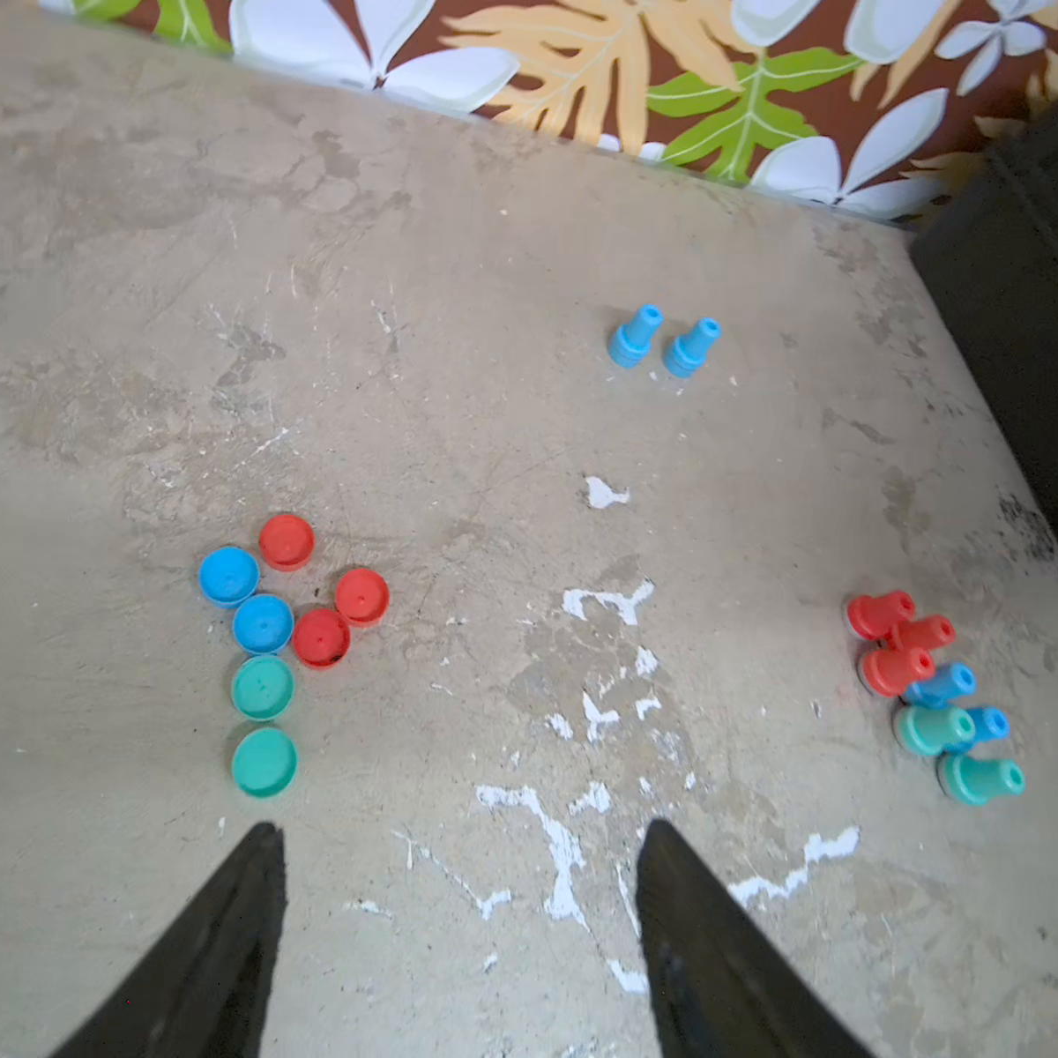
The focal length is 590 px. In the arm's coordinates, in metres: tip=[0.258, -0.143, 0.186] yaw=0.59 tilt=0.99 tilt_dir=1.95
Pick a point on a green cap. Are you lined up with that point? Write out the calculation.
Green cap: at (264, 761)
Going straight down, the gripper lands at: (339, 854)
Gap right in the image: about -0.035 m
Gap up in the image: about 0.033 m
Image right, in the arm's axes = (cos(yaw), sin(yaw)) = (cos(0.59), sin(0.59)) = (0.831, 0.556)
Image up, in the arm's axes = (-sin(yaw), cos(yaw)) = (-0.556, 0.831)
Move = gap right * image right + gap up * image up = -0.035 * (0.831, 0.556) + 0.033 * (-0.556, 0.831) = (-0.047, 0.008) m
Goal = tip + move = (0.258, -0.143) + (-0.047, 0.008) = (0.211, -0.135) m
Distance to move = sqrt((-0.047)^2 + 0.008^2) = 0.048 m
Lined up (within 0.02 m)? 0.048 >= 0.02, so no
